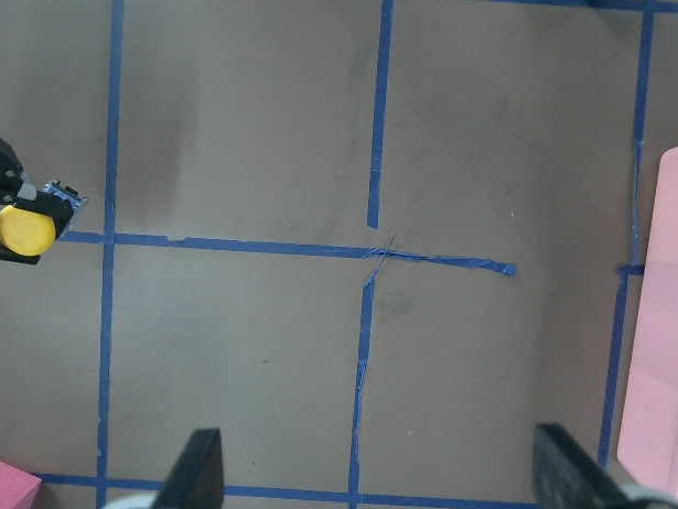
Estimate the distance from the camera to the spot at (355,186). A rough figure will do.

Around 469mm.

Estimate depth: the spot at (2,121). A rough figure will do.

Around 466mm.

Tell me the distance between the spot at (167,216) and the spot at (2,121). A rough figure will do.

Around 174mm.

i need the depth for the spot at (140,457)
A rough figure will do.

Around 484mm.

